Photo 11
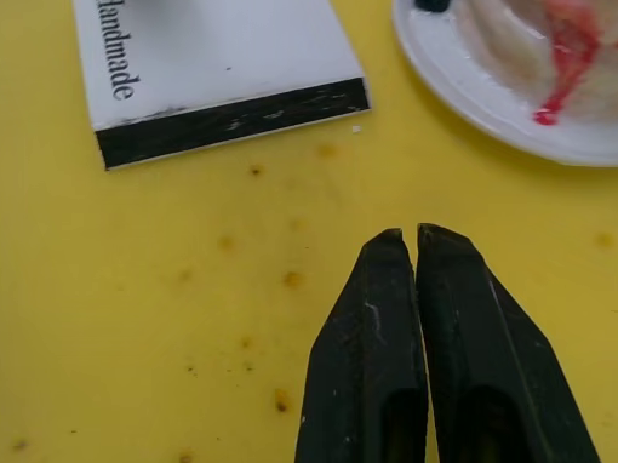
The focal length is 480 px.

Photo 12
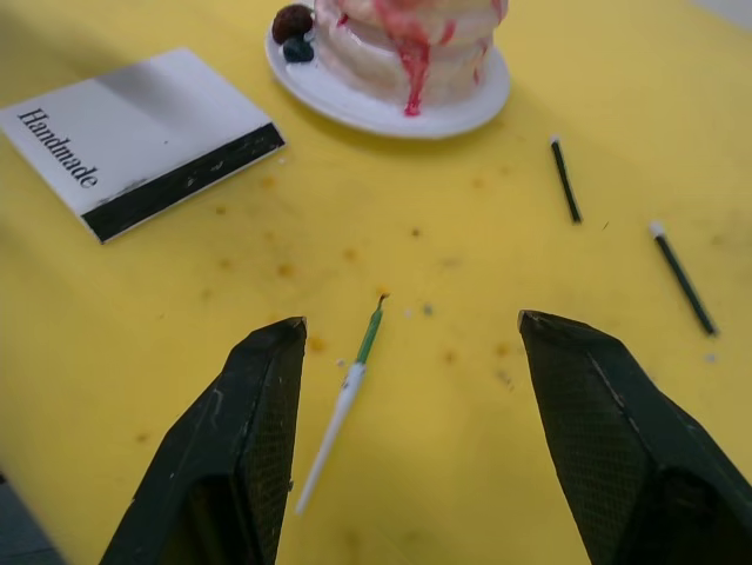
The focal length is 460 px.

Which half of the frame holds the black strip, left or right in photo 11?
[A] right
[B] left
B
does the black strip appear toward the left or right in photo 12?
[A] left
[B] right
A
